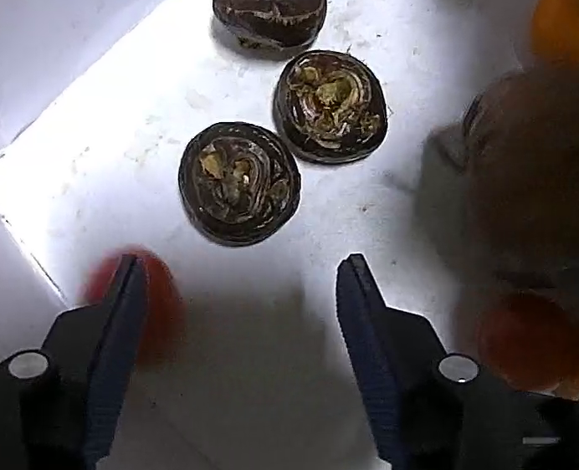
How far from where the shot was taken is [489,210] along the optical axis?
0.141m

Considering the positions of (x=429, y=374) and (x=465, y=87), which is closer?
(x=429, y=374)

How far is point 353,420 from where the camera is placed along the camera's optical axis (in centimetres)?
17.3

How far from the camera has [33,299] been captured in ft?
0.537

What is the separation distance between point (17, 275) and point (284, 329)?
96 millimetres

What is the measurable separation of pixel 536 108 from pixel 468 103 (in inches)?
2.15

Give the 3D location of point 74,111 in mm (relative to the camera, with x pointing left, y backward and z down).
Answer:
(85, -188, -47)

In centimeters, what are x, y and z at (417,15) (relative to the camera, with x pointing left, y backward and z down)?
(-5.3, -18.9, -8.6)

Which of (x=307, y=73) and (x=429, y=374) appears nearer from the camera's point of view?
(x=429, y=374)

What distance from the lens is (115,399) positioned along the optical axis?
0.282ft

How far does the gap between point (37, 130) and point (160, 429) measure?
0.413 ft

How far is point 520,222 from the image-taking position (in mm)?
133

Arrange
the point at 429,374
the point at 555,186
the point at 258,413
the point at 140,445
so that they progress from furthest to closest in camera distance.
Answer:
the point at 258,413 → the point at 140,445 → the point at 555,186 → the point at 429,374

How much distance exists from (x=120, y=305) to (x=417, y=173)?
0.120 meters

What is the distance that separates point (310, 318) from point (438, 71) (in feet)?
0.340

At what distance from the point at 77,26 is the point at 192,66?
48 millimetres

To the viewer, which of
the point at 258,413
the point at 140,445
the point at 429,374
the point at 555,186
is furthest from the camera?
the point at 258,413

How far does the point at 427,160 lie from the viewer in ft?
0.596

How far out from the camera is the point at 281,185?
16.7cm

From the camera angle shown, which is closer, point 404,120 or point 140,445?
point 140,445

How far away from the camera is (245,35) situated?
17.1cm

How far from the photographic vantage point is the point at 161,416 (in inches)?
6.83

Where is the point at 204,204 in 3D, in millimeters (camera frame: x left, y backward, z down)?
(27, -164, -10)
